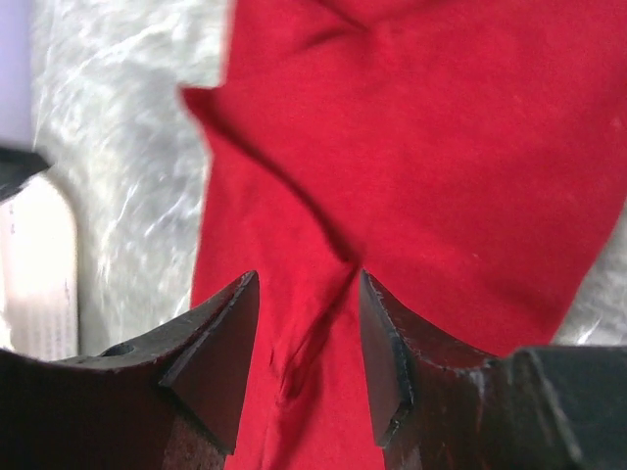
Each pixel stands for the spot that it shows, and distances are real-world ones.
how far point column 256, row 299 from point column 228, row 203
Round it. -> 15 centimetres.
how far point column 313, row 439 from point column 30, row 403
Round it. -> 25 centimetres.
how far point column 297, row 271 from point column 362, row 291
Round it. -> 10 centimetres.
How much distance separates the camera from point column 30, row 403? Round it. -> 4 centimetres.
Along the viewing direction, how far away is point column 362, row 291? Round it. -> 13 centimetres.
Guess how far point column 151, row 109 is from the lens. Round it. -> 33 centimetres.
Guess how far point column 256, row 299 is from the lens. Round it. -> 14 centimetres.
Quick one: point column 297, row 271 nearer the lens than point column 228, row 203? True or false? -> True.
